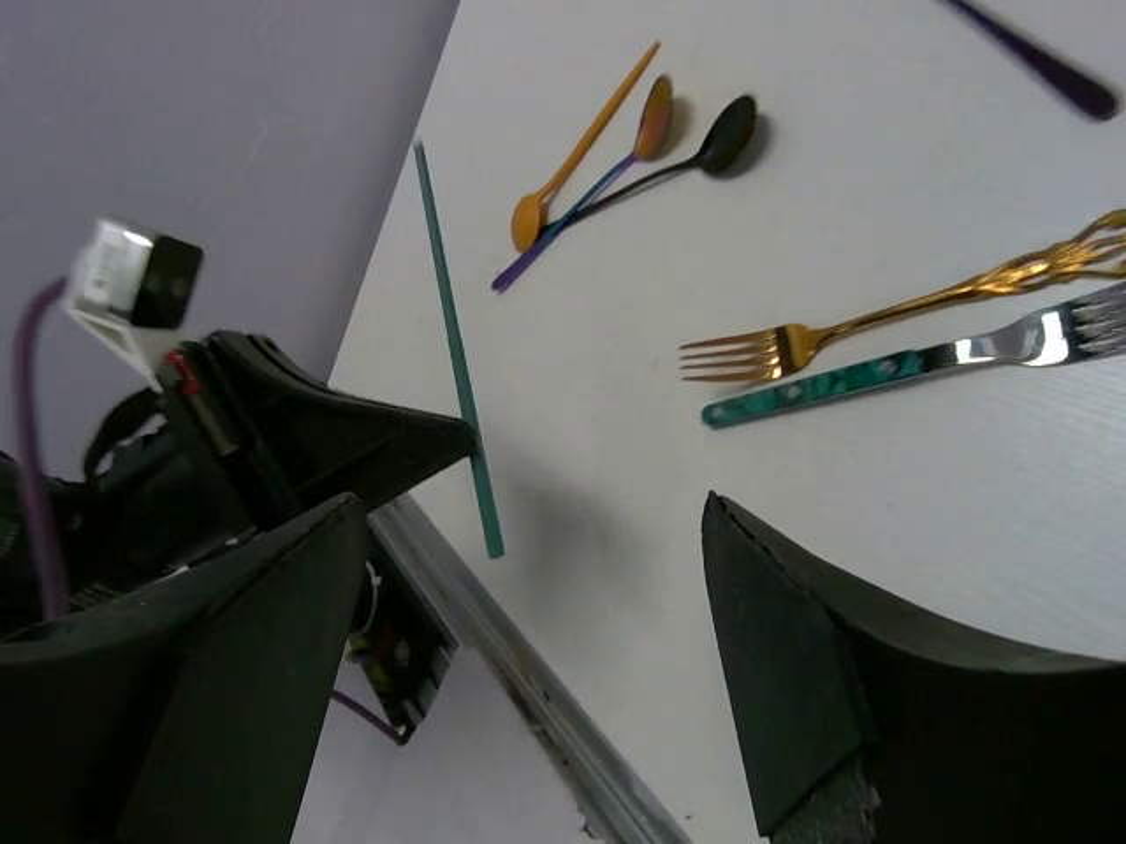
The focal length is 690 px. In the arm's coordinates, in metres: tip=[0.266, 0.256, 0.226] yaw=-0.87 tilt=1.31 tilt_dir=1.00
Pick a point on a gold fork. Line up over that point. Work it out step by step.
Gold fork: pixel (771, 352)
Where the gripper would land: (924, 574)
Offset right in the image ≈ -0.058 m
Offset up in the image ≈ 0.114 m
Image right, in the arm's axes = (cos(yaw), sin(yaw)) = (cos(-0.87), sin(-0.87)) = (0.645, -0.764)
Image up, in the arm's axes = (-sin(yaw), cos(yaw)) = (0.764, 0.645)
Move = offset right · image right + offset up · image up = -0.058 · (0.645, -0.764) + 0.114 · (0.764, 0.645) = (0.050, 0.118) m
New position = tip + move = (0.266, 0.256) + (0.050, 0.118) = (0.316, 0.374) m
Distance to move = √(0.050² + 0.118²) = 0.128 m
Lined up before moving (within 0.02 m)? 0.128 ≥ 0.02, so no
